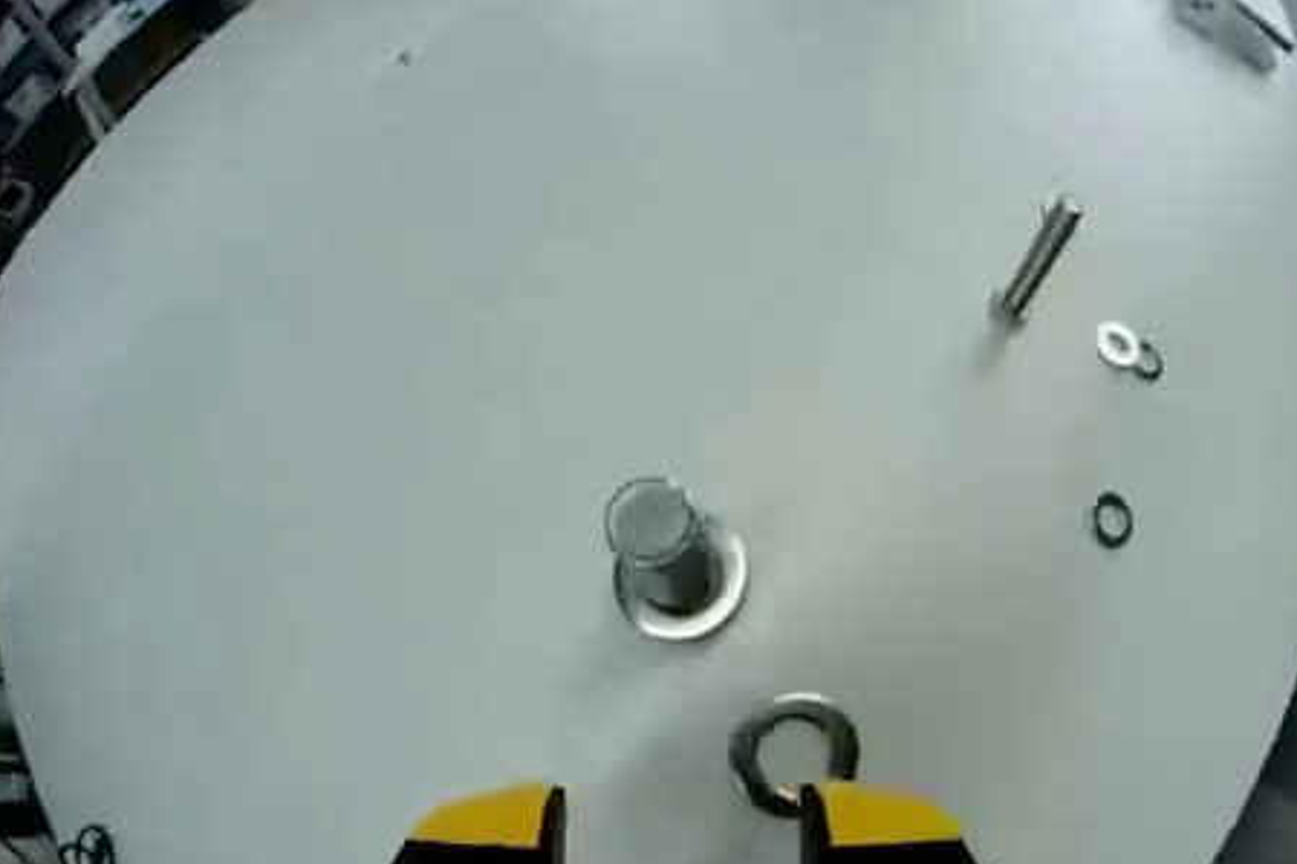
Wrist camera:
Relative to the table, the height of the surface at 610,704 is 0.0 cm.
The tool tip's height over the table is 4.7 cm.
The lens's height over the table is 17.9 cm.
